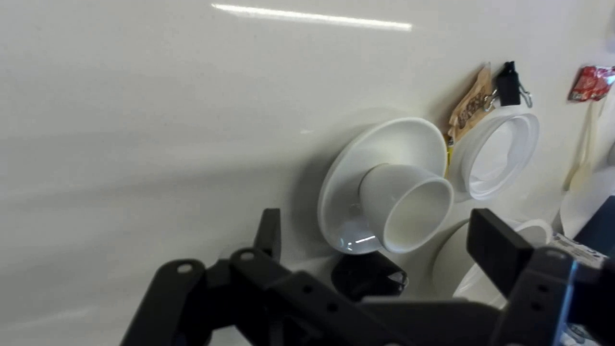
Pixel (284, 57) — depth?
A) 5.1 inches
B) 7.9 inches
B
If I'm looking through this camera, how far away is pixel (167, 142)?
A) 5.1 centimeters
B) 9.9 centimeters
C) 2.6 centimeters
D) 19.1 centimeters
D
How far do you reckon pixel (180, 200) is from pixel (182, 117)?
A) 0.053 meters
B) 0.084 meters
A
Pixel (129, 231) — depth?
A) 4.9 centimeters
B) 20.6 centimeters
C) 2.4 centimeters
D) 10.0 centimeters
B
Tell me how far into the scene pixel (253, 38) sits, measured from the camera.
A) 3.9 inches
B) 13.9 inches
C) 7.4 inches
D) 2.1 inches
C
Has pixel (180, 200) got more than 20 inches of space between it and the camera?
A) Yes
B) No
B
